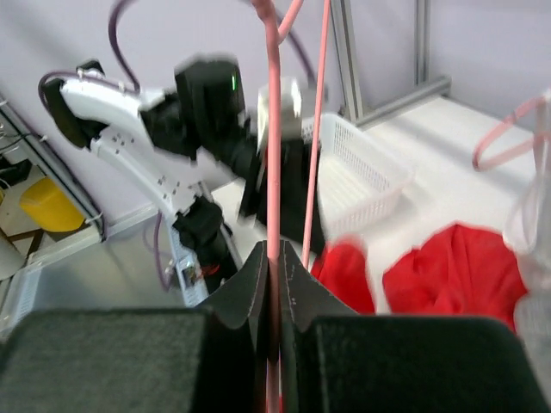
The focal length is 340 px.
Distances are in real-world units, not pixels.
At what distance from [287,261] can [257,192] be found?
0.239m

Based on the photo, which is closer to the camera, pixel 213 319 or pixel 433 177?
pixel 213 319

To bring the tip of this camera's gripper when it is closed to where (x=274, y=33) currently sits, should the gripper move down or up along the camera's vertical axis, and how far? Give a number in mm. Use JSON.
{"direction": "up", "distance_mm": 79}

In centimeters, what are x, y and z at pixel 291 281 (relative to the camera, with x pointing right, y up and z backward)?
(0.4, -2.0, -9.7)

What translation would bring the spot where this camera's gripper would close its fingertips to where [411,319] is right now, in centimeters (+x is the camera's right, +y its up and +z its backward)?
(1.5, 0.7, 11.7)

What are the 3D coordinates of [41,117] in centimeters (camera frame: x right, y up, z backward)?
(-49.7, 19.8, -70.4)

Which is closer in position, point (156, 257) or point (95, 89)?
point (95, 89)

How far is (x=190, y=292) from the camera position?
0.658m

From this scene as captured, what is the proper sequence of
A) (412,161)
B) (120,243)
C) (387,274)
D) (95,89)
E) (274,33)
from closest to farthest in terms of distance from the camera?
(274,33), (95,89), (387,274), (412,161), (120,243)

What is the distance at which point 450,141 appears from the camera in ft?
2.609

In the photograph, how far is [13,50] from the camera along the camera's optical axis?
0.629 m

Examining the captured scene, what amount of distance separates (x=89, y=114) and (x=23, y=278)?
572 mm

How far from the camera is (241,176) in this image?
1.197ft

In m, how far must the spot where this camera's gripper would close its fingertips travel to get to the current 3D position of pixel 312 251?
0.198

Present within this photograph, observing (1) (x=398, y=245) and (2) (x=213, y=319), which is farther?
(1) (x=398, y=245)

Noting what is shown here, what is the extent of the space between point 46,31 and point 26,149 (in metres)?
0.241

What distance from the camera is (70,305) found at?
0.718 m

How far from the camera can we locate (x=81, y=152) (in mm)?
779

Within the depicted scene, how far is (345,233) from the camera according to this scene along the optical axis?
2.081 ft

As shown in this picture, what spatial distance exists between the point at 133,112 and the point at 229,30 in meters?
0.416

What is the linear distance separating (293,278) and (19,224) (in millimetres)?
3438

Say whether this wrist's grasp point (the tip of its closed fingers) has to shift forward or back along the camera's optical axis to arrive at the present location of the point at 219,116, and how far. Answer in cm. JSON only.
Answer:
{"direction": "forward", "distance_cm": 20.0}

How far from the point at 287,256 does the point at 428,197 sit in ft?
2.096

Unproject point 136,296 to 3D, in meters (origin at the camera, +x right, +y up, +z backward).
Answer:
(-0.289, -0.177, -0.690)

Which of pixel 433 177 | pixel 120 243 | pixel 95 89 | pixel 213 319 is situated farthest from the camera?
pixel 120 243

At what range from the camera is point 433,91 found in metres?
0.943

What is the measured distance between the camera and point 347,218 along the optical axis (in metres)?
0.586
